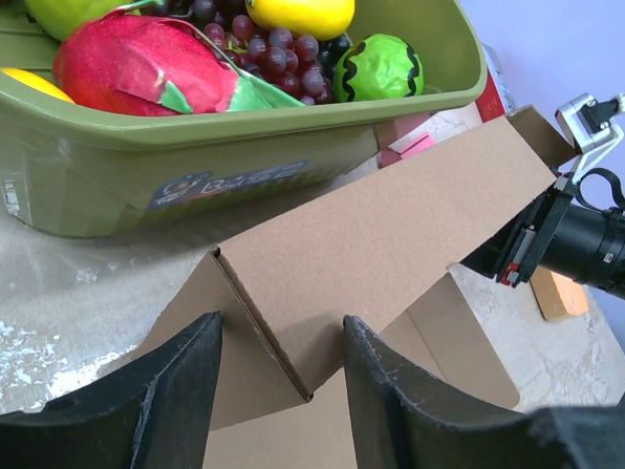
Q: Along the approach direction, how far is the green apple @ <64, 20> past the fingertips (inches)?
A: 8 in
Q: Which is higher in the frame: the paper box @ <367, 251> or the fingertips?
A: the paper box @ <367, 251>
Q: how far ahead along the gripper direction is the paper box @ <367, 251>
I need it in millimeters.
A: 34 mm
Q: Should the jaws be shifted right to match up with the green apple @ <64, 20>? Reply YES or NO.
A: NO
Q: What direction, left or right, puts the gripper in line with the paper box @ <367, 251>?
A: right
